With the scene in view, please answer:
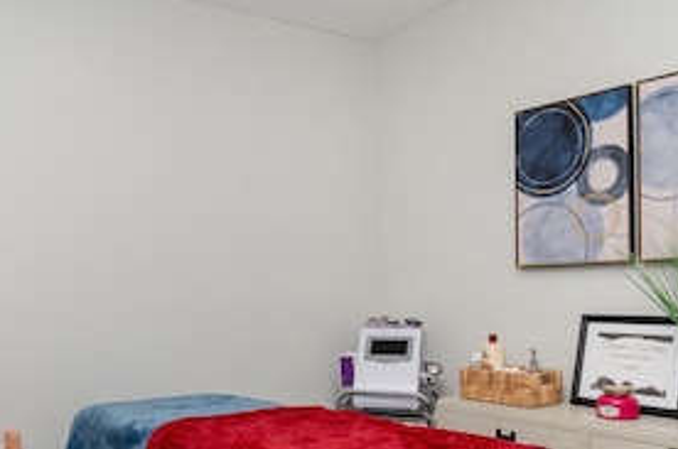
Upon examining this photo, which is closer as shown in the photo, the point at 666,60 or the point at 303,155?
the point at 666,60

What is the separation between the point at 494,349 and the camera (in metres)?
2.96

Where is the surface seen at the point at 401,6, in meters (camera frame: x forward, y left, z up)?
(3.59, -0.27, 0.97)

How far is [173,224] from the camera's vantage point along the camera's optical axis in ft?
10.4

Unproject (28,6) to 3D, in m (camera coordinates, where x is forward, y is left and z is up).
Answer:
(2.89, 1.19, 0.83)

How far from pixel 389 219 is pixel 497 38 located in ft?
3.20

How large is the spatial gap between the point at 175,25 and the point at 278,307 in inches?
51.9

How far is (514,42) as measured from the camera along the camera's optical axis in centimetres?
327

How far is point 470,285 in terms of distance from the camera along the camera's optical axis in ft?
11.0

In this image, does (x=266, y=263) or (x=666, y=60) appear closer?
(x=666, y=60)

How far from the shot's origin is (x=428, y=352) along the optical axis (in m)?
3.52

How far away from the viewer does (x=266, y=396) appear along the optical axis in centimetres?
340

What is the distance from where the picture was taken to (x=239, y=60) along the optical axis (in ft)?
11.4

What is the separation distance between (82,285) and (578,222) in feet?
6.30

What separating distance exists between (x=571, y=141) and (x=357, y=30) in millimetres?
1314

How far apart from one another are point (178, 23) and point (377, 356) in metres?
1.68

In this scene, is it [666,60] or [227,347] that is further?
[227,347]

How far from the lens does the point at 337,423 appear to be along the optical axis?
2170 millimetres

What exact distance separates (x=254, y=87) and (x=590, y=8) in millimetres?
1423

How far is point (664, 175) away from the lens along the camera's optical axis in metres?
2.70

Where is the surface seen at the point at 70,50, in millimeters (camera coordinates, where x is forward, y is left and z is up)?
(2979, 1068, 680)
